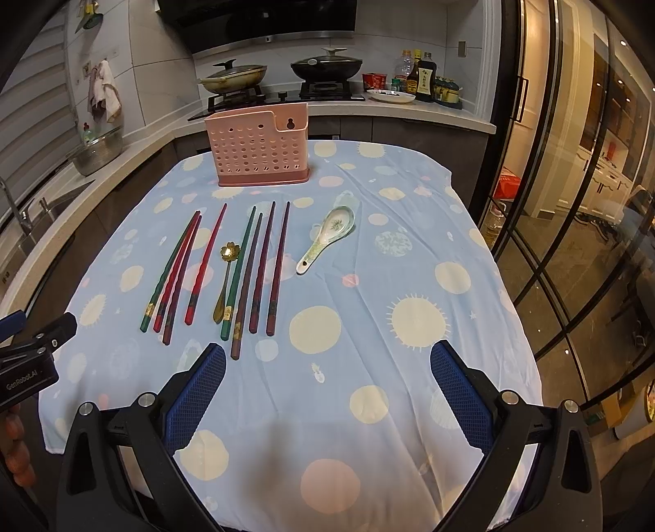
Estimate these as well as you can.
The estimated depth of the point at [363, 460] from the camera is sixteen centimetres.
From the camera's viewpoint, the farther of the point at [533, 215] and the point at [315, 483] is the point at [533, 215].
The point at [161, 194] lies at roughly forty-six centimetres from the camera.
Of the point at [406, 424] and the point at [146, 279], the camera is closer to the point at [406, 424].
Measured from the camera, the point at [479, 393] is seven centimetres away.
